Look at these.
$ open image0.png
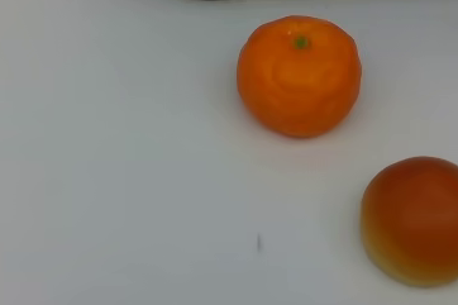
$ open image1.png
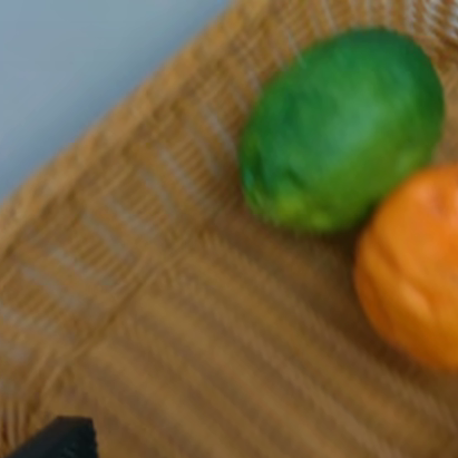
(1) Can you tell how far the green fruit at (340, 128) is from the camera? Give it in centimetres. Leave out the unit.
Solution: 21.2
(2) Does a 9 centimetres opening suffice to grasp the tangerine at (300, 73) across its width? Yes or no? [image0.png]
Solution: Yes
